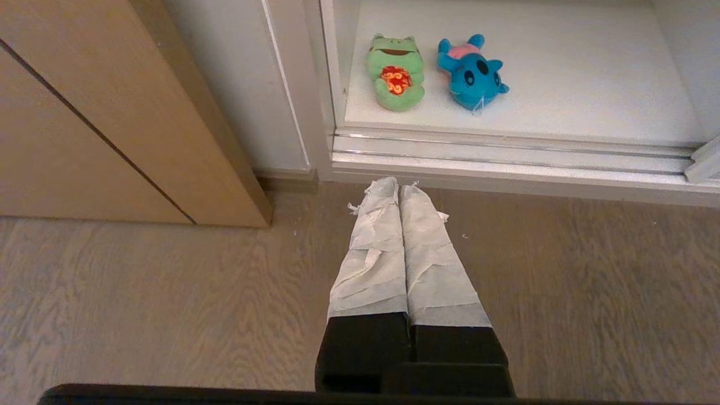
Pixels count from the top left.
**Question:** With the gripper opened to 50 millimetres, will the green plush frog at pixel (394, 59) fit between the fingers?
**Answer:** no

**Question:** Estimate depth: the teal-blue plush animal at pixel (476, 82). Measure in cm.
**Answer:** 73.0 centimetres

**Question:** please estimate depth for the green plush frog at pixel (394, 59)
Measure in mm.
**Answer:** 767 millimetres

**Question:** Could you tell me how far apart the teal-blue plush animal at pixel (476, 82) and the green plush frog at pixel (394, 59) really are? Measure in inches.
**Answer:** 6.9 inches

